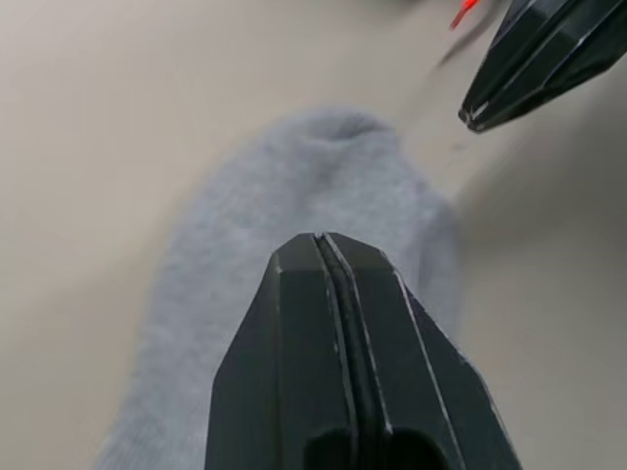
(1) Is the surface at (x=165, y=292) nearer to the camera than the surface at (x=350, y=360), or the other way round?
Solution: surface at (x=350, y=360)
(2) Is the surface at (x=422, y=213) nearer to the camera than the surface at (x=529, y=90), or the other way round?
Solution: surface at (x=529, y=90)
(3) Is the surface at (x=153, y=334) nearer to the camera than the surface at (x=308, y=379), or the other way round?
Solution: surface at (x=308, y=379)
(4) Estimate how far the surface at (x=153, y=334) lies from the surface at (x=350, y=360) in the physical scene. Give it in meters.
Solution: 0.092
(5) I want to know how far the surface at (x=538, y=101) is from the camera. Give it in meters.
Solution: 0.155
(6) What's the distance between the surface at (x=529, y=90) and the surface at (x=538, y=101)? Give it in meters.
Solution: 0.006
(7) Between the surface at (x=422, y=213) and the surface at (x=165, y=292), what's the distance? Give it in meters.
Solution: 0.084
